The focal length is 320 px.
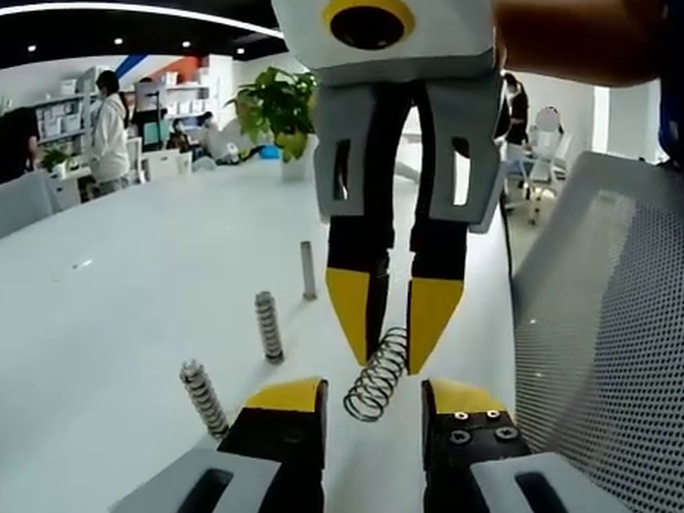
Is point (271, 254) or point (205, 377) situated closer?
point (205, 377)

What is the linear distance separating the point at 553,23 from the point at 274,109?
736mm

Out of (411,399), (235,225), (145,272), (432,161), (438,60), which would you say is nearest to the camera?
(438,60)

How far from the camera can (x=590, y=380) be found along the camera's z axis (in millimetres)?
148

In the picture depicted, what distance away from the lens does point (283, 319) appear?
291 millimetres

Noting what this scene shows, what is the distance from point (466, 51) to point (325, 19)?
0.049 meters

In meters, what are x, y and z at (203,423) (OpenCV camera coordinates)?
(-0.094, 0.111, 0.181)

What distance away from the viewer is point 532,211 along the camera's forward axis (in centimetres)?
310.4

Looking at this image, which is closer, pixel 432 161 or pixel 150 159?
pixel 432 161

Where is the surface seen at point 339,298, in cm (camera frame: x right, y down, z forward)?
(-0.1, 1.8, 13.9)

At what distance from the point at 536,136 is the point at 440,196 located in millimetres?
3875

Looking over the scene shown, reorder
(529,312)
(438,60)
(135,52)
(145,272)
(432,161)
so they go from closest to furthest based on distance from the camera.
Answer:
(438,60), (432,161), (529,312), (145,272), (135,52)

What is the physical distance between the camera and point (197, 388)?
0.499 ft

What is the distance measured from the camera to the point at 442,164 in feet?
0.387

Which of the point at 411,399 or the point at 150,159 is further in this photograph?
the point at 150,159

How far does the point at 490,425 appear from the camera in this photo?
0.244 ft

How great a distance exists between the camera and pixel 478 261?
379 millimetres

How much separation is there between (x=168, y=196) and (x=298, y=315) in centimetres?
72.7

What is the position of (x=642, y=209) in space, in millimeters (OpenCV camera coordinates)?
(222, -30, 162)

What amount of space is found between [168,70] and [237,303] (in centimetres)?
635.1

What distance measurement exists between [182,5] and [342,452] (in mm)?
5135

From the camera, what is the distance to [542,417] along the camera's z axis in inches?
6.33

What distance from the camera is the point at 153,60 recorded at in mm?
4326
